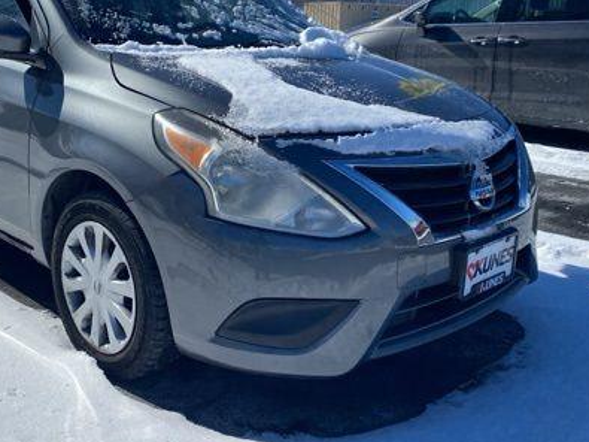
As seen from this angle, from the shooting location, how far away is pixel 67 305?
2.77 m

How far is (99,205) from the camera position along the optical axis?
8.22 feet

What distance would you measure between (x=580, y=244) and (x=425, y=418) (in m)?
2.15

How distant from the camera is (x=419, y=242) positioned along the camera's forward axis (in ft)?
7.63

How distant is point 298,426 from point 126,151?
1.07 meters

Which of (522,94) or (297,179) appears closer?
(297,179)

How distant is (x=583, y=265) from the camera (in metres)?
4.02

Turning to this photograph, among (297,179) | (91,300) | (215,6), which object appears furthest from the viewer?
(215,6)

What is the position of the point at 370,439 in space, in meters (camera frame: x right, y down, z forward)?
(0.24, 0.70, 2.44)

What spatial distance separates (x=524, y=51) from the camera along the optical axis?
6.82 m

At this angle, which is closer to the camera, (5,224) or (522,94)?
(5,224)

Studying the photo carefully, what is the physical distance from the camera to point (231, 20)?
3422 mm

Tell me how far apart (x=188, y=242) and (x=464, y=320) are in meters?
0.99

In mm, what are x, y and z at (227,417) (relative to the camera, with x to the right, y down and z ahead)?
(-228, 655, 2507)

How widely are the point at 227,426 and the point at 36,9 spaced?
1799mm

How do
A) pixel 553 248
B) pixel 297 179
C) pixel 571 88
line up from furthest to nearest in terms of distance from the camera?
1. pixel 571 88
2. pixel 553 248
3. pixel 297 179

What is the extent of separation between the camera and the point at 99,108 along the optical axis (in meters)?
2.54

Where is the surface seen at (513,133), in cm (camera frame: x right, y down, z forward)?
(89, -36, 307)

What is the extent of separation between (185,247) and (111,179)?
15.5 inches

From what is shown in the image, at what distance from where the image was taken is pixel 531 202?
2963 mm

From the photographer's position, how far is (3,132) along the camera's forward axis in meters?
2.91

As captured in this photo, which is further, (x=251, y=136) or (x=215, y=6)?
(x=215, y=6)

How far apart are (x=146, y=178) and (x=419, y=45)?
5581 mm
